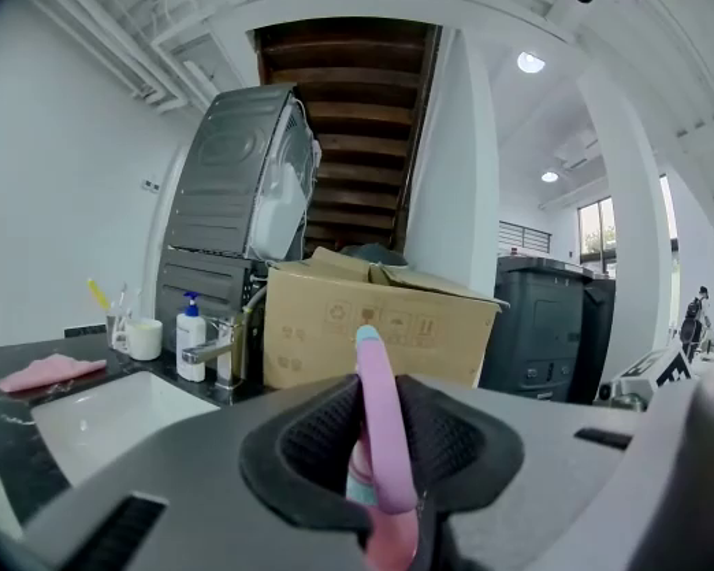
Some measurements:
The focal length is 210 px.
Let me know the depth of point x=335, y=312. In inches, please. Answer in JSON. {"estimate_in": 16.7}
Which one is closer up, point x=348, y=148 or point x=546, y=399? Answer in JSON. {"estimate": "point x=546, y=399"}
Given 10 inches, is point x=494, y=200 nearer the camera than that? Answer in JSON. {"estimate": false}
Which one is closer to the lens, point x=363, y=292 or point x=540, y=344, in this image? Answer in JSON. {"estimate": "point x=363, y=292"}
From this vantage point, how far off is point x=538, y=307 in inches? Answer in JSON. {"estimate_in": 26.8}
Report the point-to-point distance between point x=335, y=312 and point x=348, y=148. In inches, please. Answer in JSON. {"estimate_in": 67.6}
